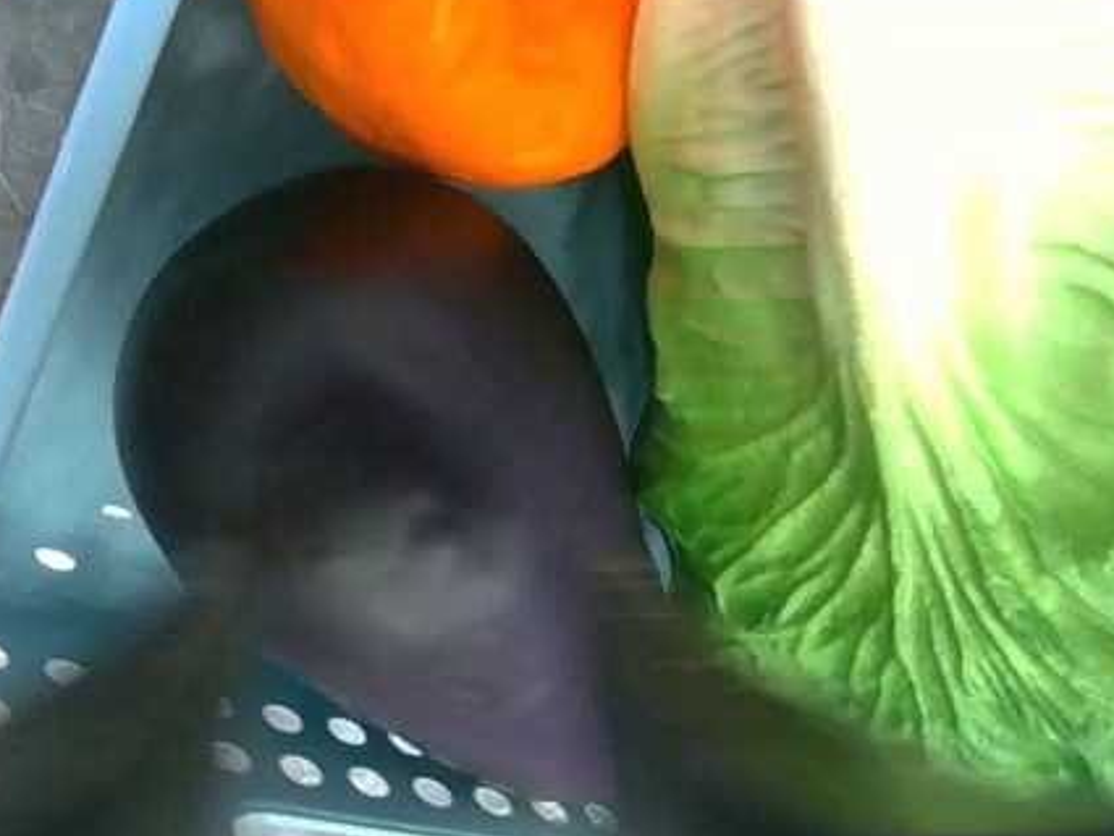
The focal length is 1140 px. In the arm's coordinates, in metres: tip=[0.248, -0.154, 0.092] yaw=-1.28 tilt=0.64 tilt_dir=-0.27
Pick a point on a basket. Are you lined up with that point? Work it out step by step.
Basket: at (35, 580)
Where the gripper would land if it went straight down: (411, 568)
Offset right in the picture ~ -0.046 m
Offset up in the picture ~ -0.034 m
Picture right, in the arm's axes = (cos(yaw), sin(yaw)) = (cos(-1.28), sin(-1.28)) = (0.287, -0.958)
Picture up, in the arm's axes = (-sin(yaw), cos(yaw)) = (0.958, 0.287)
Move = offset right * picture right + offset up * picture up = -0.046 * (0.287, -0.958) + (-0.034) * (0.958, 0.287) = (-0.046, 0.034) m
Goal = tip + move = (0.248, -0.154) + (-0.046, 0.034) = (0.202, -0.120) m
Distance to move = sqrt((-0.046)**2 + 0.034**2) = 0.057 m
Lined up (within 0.02 m)? 0.057 >= 0.02, so no
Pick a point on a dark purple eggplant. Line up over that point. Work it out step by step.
Dark purple eggplant: at (365, 425)
Where the gripper would land if it went straight down: (411, 568)
Offset right in the picture ~ -0.003 m
Offset up in the picture ~ 0.015 m
Picture right, in the arm's axes = (cos(yaw), sin(yaw)) = (cos(-1.28), sin(-1.28)) = (0.287, -0.958)
Picture up, in the arm's axes = (-sin(yaw), cos(yaw)) = (0.958, 0.287)
Move = offset right * picture right + offset up * picture up = -0.003 * (0.287, -0.958) + 0.015 * (0.958, 0.287) = (0.014, 0.007) m
Goal = tip + move = (0.248, -0.154) + (0.014, 0.007) = (0.262, -0.147) m
Distance to move = sqrt(0.014**2 + 0.007**2) = 0.016 m
Lined up before the move (within 0.02 m)? 0.016 < 0.02, so yes
